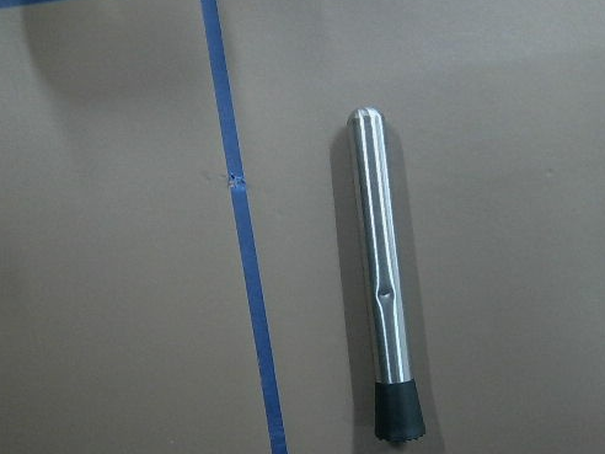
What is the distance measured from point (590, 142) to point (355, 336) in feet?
0.67

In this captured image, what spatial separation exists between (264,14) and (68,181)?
0.539ft

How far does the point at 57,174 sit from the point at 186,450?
0.19 meters

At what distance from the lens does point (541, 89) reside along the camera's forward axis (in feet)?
1.26

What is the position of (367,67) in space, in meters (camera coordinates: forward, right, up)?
(0.377, 0.042, 0.104)

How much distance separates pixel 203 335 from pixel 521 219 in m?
0.22

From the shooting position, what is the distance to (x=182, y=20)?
371 mm

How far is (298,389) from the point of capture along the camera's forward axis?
1.203 feet

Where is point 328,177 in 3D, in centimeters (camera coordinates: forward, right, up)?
(37.3, 1.7, 3.2)

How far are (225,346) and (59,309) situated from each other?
0.349 feet

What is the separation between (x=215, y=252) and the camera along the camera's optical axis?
0.37m

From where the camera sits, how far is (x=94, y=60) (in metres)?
0.37

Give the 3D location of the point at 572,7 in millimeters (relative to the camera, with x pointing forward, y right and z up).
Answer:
(388, 181, 147)

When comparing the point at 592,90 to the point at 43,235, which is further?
the point at 592,90

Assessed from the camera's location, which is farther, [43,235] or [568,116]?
[568,116]

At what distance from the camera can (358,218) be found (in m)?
0.36

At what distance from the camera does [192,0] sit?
0.37 metres

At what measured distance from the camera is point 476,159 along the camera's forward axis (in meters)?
0.38

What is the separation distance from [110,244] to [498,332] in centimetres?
25.9

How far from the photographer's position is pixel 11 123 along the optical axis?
0.36 metres
